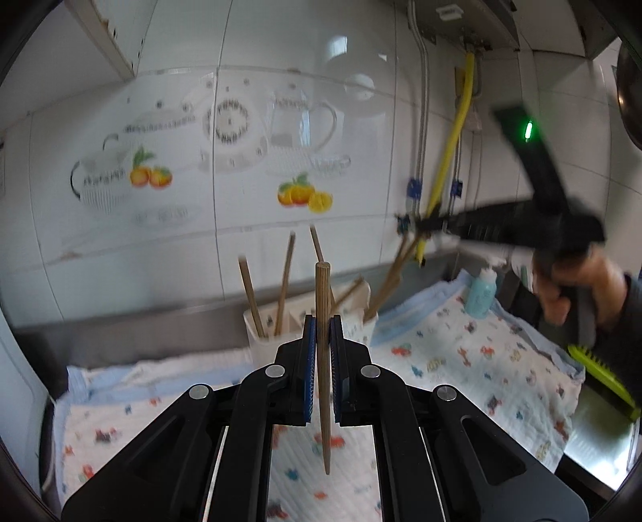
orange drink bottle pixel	orange drink bottle not found
wooden chopstick visible	true
the white slotted holder depth estimate	27cm
the point at x=190, y=131 camera range	27cm
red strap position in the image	not visible
pixel of the teal soap bottle	x=481, y=293
